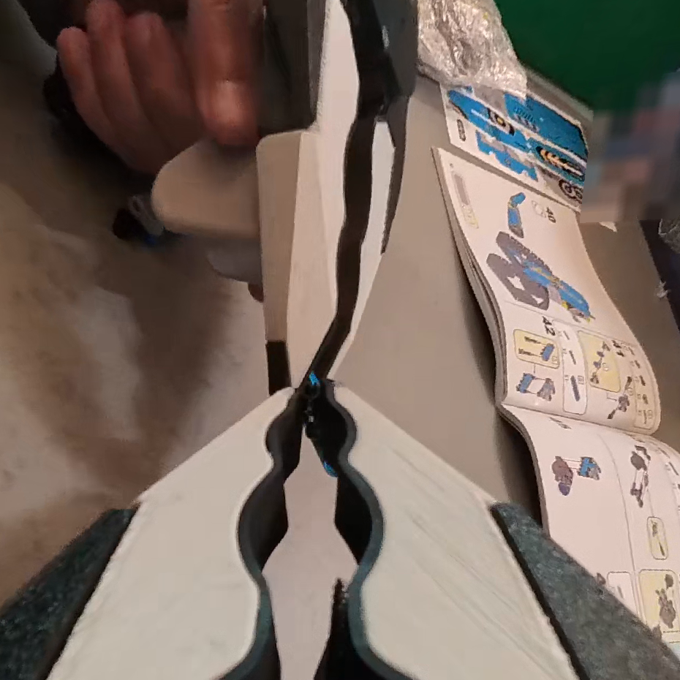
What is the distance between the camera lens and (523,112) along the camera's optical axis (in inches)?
20.33

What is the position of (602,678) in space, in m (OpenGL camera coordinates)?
(0.030, -0.040, -0.063)

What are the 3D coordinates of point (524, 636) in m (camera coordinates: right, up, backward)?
(0.023, -0.037, -0.068)

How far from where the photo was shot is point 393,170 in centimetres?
22.0

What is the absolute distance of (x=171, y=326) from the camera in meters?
0.224

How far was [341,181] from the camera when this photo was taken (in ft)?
0.552

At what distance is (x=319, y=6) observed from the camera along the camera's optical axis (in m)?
0.159

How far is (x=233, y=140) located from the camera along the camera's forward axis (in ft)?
0.557

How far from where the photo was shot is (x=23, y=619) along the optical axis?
0.225ft

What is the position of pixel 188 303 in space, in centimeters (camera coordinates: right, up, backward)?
(-6.0, 1.2, -23.4)

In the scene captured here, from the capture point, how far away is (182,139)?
21.0cm

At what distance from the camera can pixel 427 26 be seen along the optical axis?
416 millimetres
